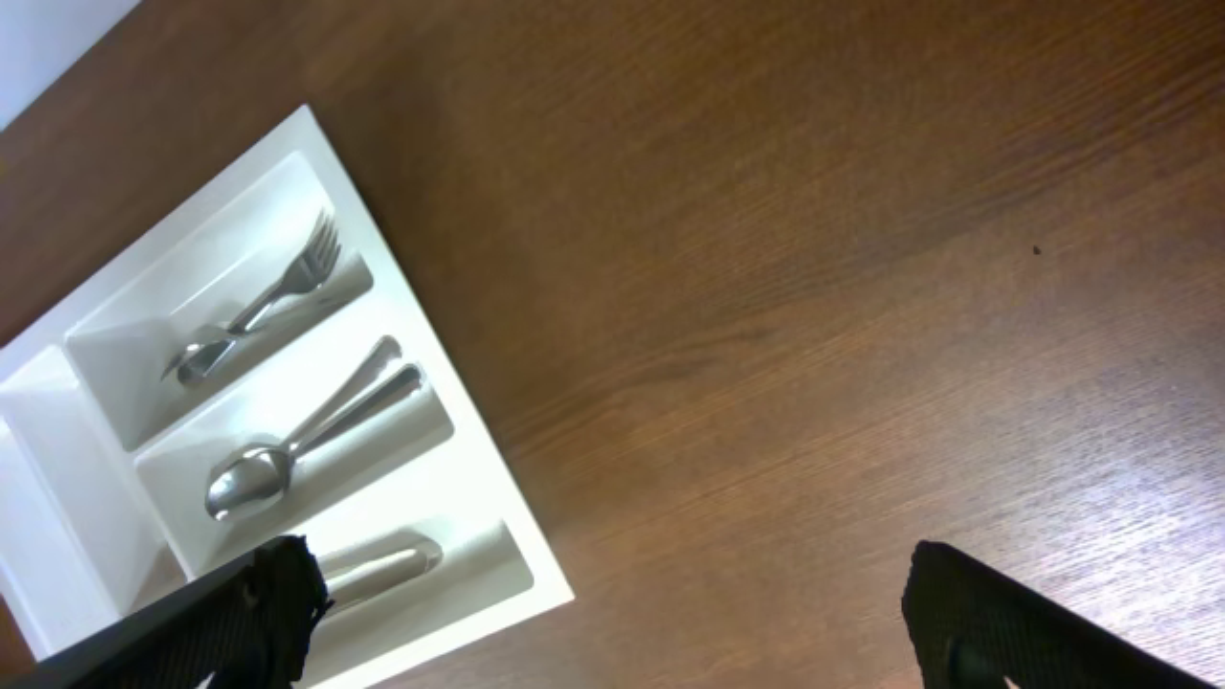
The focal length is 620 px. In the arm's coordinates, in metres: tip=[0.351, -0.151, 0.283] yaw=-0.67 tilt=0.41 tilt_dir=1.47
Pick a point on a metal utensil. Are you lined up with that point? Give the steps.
Metal utensil: at (249, 487)
Spot straight below the gripper: (717, 359)
Offset right in the image ≈ -0.328 m
Offset up in the image ≈ -0.100 m
Image right, in the arm's axes = (cos(yaw), sin(yaw)) = (cos(-0.67), sin(-0.67)) = (0.784, -0.621)
Image up, in the arm's axes = (-sin(yaw), cos(yaw)) = (0.621, 0.784)
Move = offset right × image right + offset up × image up = -0.328 × (0.784, -0.621) + (-0.100) × (0.621, 0.784) = (-0.319, 0.125) m
Target = tip + move = (0.351, -0.151) + (-0.319, 0.125) = (0.032, -0.026) m
Distance to move = √((-0.319)² + 0.125²) = 0.343 m
Lined up (within 0.02 m)? 0.343 ≥ 0.02, so no
